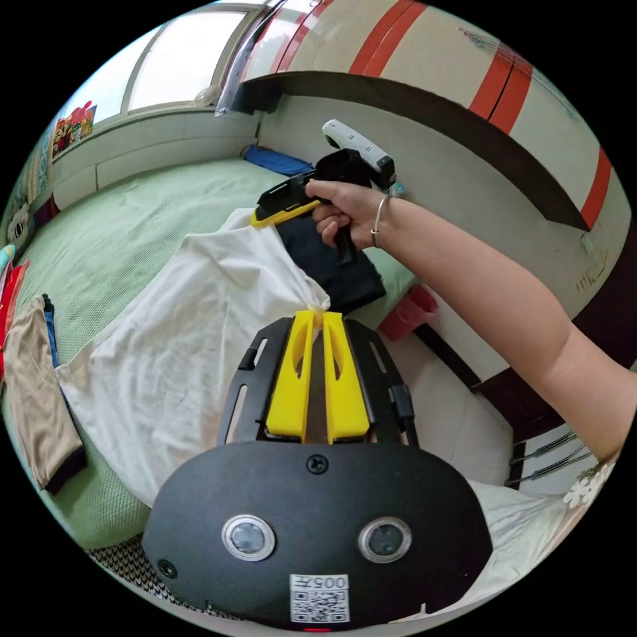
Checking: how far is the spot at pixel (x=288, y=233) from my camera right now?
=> It's 422 millimetres away.
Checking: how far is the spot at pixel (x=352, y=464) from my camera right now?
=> It's 46 millimetres away.
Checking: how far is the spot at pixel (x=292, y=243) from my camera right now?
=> It's 416 millimetres away.
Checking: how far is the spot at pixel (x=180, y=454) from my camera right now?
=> It's 183 millimetres away.
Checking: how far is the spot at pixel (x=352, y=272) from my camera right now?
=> It's 393 millimetres away.
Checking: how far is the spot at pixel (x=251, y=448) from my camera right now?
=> It's 49 millimetres away.
